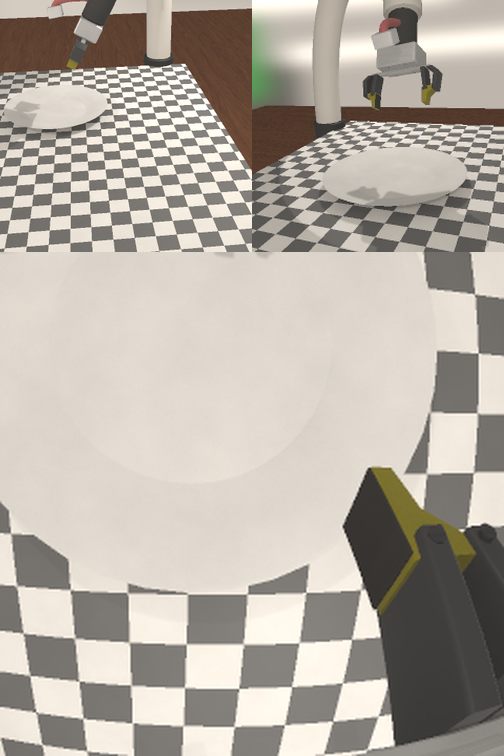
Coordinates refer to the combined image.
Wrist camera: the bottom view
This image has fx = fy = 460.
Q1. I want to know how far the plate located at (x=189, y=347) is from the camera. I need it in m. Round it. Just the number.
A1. 0.20

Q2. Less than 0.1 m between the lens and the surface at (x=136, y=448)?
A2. no

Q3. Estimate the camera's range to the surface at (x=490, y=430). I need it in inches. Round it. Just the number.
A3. 9

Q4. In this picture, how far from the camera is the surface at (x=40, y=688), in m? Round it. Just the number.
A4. 0.25

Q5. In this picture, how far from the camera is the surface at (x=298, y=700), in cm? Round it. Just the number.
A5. 27

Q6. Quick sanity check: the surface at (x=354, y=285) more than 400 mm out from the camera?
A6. no

